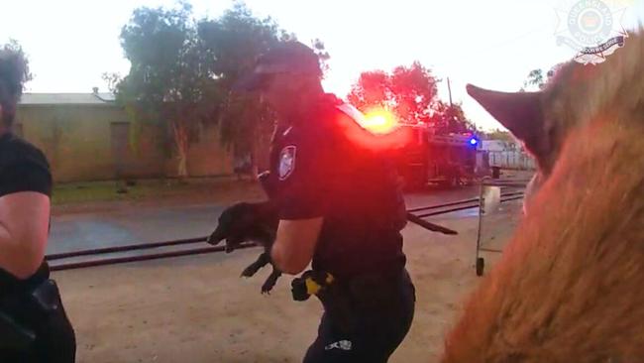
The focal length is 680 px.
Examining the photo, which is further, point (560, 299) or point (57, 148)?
point (57, 148)

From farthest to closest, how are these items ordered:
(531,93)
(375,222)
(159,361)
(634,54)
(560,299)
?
(159,361)
(375,222)
(531,93)
(634,54)
(560,299)

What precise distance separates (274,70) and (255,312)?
513 centimetres

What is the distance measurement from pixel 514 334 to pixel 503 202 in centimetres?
965

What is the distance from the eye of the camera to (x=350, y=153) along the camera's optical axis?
2562 millimetres

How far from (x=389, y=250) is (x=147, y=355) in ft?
13.5

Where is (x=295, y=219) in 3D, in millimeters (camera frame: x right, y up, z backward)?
(-96, -139, -2461)

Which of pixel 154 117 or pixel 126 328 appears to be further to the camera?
pixel 154 117

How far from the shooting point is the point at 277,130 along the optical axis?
2.87m

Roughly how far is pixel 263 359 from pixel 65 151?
32.1 m

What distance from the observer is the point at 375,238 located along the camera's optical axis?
2676mm

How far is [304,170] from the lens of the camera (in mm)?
2480

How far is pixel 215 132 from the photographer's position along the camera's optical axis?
36562 mm

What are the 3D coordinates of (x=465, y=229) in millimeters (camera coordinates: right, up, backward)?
(3006, -1009, -14180)

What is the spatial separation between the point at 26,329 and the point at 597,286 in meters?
2.41

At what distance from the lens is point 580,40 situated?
2.22m

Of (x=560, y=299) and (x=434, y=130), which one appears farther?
(x=434, y=130)

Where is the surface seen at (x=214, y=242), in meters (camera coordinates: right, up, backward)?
(-0.43, -0.25, -2.72)

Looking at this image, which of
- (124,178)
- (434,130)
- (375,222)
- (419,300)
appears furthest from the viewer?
(124,178)

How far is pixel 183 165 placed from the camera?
3444 centimetres

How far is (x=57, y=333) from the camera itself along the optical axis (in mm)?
2848

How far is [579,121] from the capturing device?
129 centimetres

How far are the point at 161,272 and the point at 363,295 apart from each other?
25.6 ft
